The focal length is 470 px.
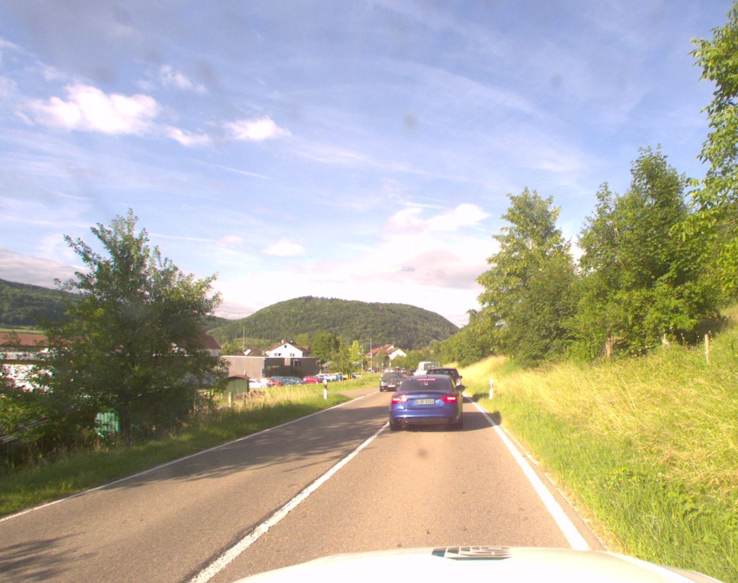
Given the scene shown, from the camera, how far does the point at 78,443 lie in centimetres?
1079

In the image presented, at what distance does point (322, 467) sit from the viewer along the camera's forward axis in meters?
7.44

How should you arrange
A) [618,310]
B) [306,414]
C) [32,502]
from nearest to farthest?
[32,502] < [618,310] < [306,414]

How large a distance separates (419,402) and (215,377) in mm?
6152

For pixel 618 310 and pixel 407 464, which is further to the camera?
pixel 618 310

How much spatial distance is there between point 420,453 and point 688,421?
4.62m

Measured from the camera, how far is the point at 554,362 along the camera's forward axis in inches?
892

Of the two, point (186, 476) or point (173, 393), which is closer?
point (186, 476)

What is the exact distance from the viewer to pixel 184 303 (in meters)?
12.3

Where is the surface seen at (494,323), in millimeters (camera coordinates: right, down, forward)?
(10599, 2561, 38423)

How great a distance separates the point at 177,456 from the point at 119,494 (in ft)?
9.18

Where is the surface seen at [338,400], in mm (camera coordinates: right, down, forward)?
(-1285, 4908, 21770)

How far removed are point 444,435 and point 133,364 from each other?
780cm

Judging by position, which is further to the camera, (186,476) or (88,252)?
(88,252)

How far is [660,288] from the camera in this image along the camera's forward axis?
15274 mm

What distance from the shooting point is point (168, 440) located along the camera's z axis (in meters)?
10.6

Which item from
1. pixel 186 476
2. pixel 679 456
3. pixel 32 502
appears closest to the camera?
pixel 679 456

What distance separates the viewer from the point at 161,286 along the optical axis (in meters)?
12.6

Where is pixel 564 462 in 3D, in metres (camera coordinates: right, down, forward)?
(2.88, 2.45, 6.31)

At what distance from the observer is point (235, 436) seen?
11.4 metres

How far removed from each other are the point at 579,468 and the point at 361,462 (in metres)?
3.46

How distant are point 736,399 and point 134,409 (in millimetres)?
12602

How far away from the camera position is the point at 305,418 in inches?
612
